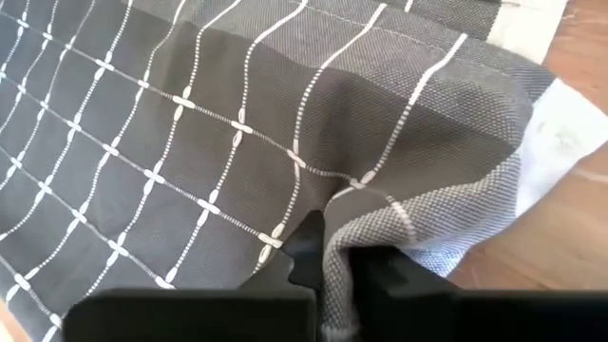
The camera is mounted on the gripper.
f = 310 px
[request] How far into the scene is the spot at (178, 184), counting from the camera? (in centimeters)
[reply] 13.4cm
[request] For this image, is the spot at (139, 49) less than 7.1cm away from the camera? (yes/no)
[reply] no
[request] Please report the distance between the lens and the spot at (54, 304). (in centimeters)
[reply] 13.8cm
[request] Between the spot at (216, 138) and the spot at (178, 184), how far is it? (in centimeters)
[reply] 2.7cm
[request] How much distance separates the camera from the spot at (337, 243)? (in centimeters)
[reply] 7.7cm
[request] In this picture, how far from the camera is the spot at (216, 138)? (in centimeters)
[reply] 13.0cm
